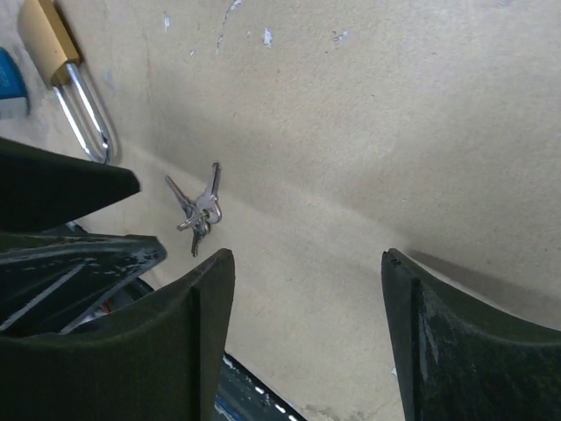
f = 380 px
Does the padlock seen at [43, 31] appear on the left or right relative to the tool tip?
left
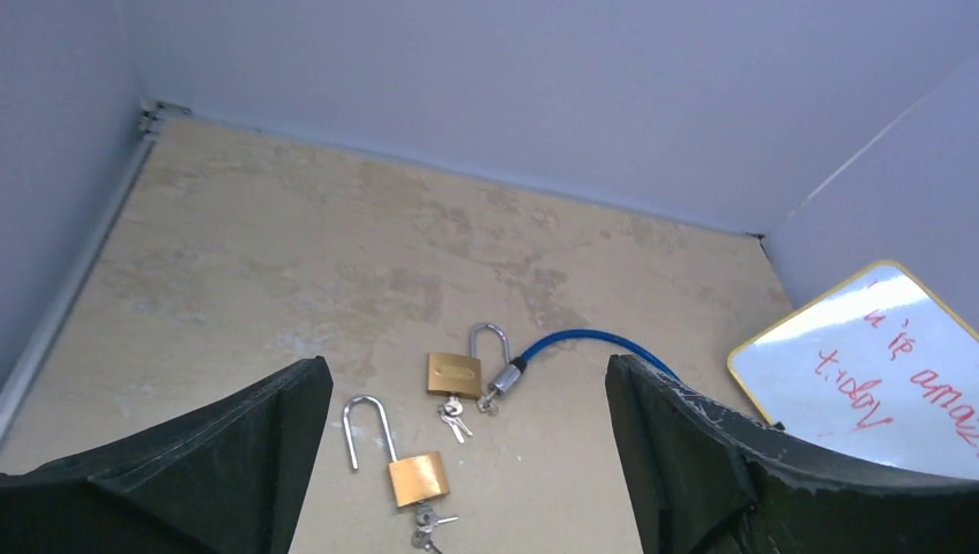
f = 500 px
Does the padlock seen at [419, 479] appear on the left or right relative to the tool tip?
left
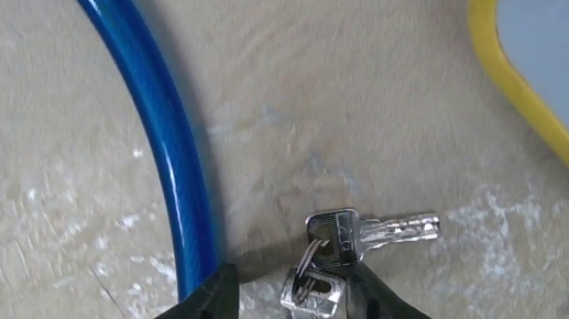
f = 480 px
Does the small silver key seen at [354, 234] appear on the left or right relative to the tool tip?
right
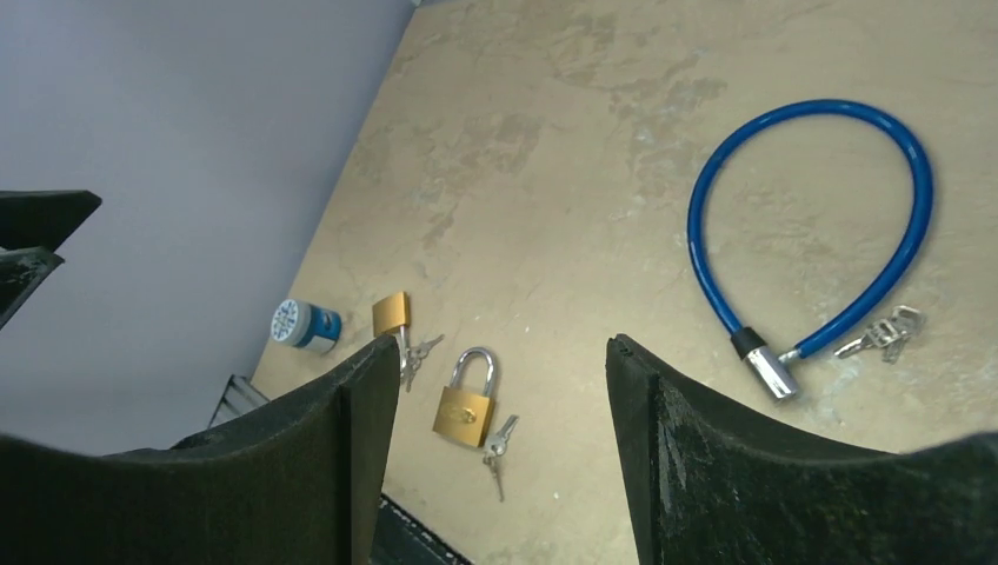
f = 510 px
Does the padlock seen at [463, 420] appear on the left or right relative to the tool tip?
left
